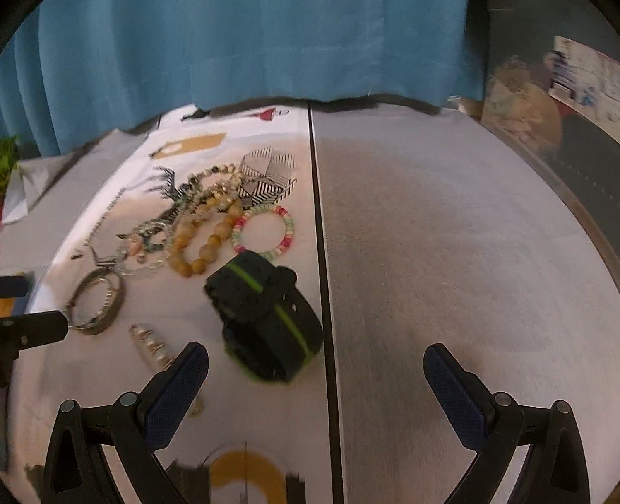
Query: distance the table near x=459, y=245 and point x=497, y=440
Result: 162 millimetres.
Query: distance point x=294, y=149 and point x=425, y=468
Result: 314 millimetres.
Query: distance point x=366, y=399 and point x=170, y=142
Result: 433 millimetres.
Query: distance point x=442, y=196 and point x=232, y=450
Result: 259 millimetres.
Query: is the table near x=459, y=245 nearer to camera compared to point x=366, y=399
Result: No.
Query: How far into the scene is point x=232, y=450, counting from the camera?
Result: 92 millimetres.
